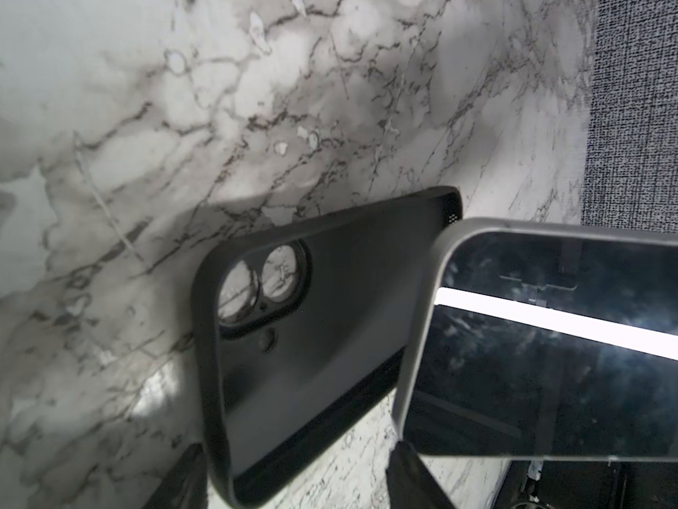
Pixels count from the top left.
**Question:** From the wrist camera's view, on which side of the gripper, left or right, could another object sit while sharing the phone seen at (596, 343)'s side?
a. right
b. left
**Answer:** a

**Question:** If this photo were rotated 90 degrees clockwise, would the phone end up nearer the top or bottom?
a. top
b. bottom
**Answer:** b

